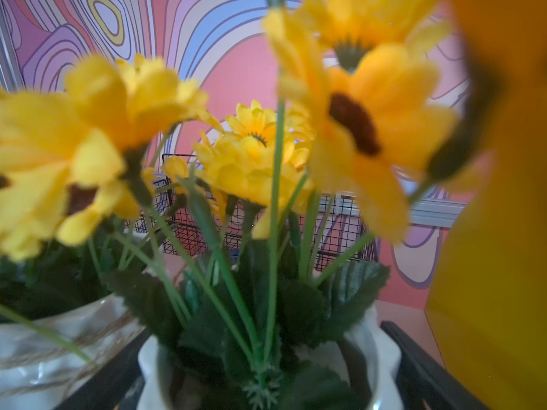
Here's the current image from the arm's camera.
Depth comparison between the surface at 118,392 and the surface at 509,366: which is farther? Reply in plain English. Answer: Given the surface at 118,392 and the surface at 509,366, the farther one from the lens is the surface at 509,366.
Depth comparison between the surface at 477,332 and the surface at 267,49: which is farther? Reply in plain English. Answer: Given the surface at 477,332 and the surface at 267,49, the farther one from the lens is the surface at 267,49.
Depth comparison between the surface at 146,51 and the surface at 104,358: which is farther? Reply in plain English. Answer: Given the surface at 146,51 and the surface at 104,358, the farther one from the lens is the surface at 146,51.
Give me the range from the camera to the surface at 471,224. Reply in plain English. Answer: Along the camera's viewing axis, the surface at 471,224 is 13.9 cm out.
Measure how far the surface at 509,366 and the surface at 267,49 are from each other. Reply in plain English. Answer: The surface at 509,366 and the surface at 267,49 sit about 43.9 cm from each other.
